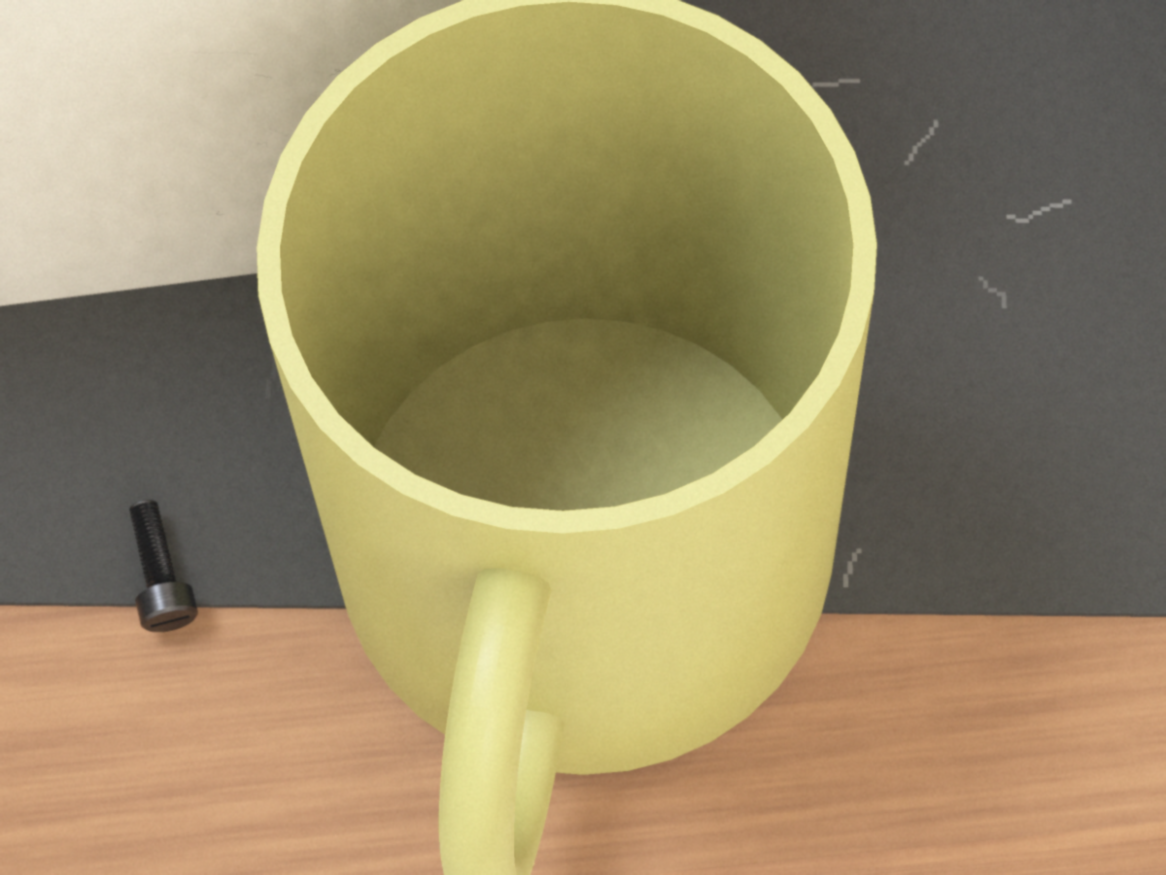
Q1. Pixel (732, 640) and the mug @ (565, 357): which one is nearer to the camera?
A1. pixel (732, 640)

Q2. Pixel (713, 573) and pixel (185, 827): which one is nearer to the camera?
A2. pixel (713, 573)

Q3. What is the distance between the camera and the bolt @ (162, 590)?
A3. 45 cm

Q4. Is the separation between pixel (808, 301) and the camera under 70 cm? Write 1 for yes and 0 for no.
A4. 1

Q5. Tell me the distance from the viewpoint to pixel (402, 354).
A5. 46 cm

